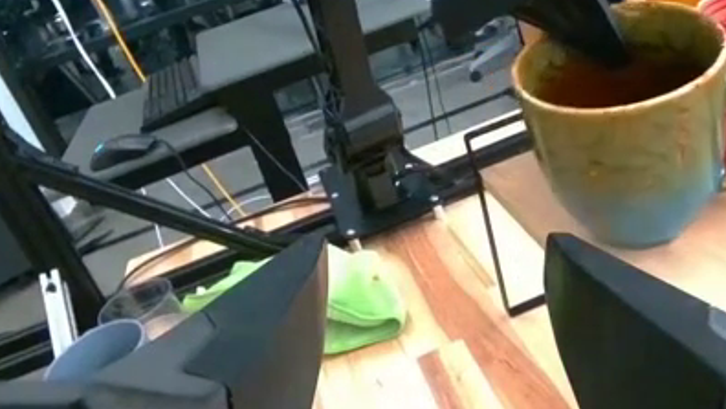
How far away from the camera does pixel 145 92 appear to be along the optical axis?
1.565 meters

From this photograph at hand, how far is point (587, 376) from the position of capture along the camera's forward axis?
0.090 m

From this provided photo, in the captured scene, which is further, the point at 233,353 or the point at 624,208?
the point at 624,208

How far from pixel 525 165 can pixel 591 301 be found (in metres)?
0.402

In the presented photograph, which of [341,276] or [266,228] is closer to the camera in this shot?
[341,276]

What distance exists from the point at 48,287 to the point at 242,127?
576mm

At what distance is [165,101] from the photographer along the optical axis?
1.408 meters

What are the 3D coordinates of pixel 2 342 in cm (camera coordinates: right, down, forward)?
(-47.4, 17.9, 81.4)

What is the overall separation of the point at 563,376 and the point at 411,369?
0.134 m

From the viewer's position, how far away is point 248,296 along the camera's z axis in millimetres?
79

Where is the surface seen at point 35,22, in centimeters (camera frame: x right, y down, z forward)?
(-197.8, -110.0, 357.7)

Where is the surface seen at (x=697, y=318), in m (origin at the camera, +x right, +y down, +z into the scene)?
(0.041, 0.014, 0.072)

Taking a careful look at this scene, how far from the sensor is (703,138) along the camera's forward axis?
0.280m

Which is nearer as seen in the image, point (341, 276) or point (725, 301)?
point (725, 301)

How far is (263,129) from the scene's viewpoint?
4.000 ft

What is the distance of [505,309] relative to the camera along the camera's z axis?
0.574m

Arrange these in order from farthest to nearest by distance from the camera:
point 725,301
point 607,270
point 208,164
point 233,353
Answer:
point 208,164 > point 725,301 > point 607,270 > point 233,353

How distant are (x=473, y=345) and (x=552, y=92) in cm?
28.0

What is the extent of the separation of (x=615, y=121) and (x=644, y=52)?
7.6 centimetres

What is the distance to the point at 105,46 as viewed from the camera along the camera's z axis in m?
3.723

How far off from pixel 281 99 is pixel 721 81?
117.0 centimetres

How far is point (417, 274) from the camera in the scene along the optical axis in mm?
670

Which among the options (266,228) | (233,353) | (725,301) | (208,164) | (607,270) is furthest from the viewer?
(208,164)
